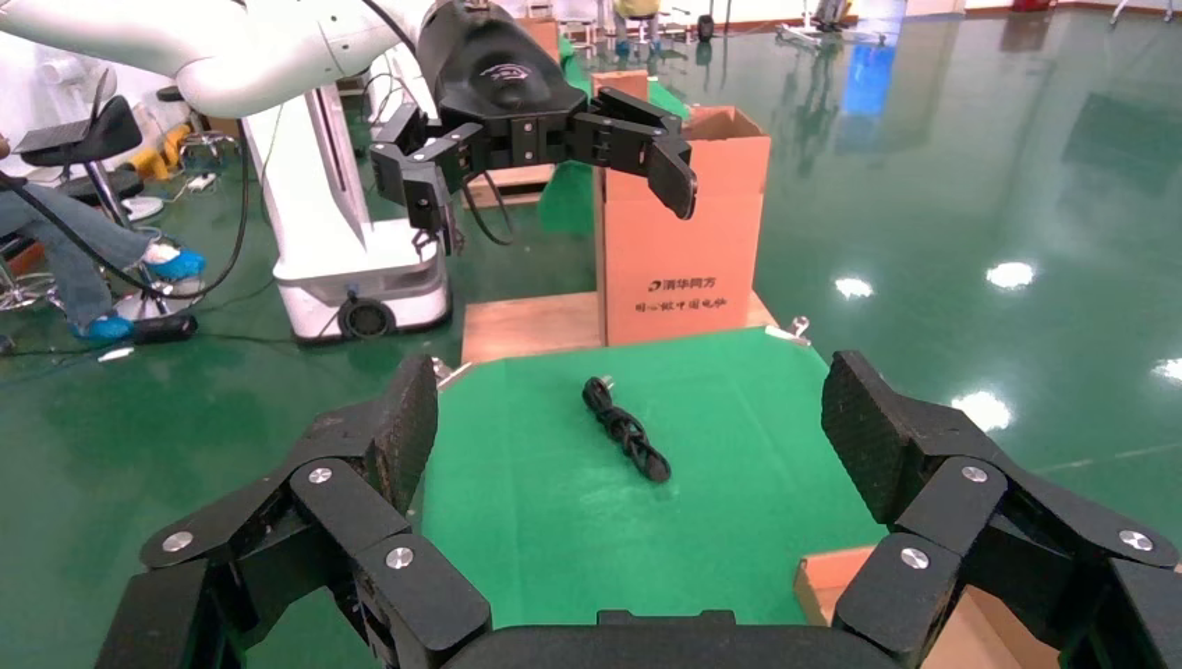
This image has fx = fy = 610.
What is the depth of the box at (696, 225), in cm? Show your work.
Actual span ≈ 43.9 cm
Opposite edges: (597, 227), (759, 224)
Span in the image = √((759 - 597)² + (227 - 224)²) = 162 px
Depth = focal length · actual span / span in the image = 610 · 43.9 / 162 = 165.3 cm
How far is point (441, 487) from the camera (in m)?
0.760
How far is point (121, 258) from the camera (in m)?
2.418
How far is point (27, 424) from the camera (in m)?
2.154
